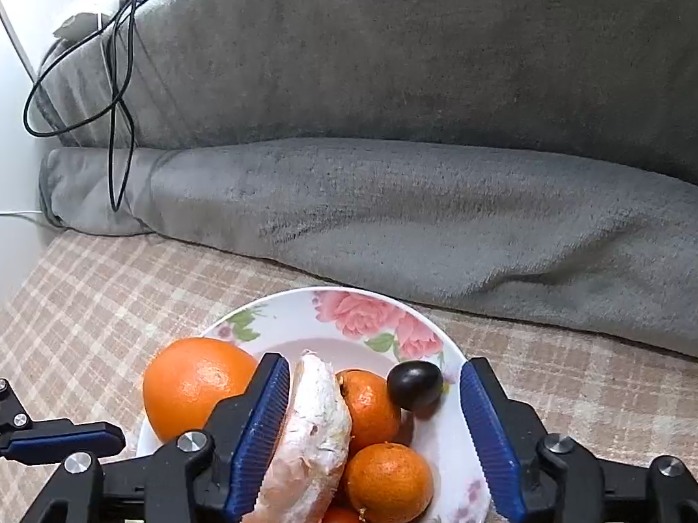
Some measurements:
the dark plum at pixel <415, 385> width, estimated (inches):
0.9
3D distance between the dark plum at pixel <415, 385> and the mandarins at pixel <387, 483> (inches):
1.7
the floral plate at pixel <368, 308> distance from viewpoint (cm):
20.7
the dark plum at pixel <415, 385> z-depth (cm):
16.3
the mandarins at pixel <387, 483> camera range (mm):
134
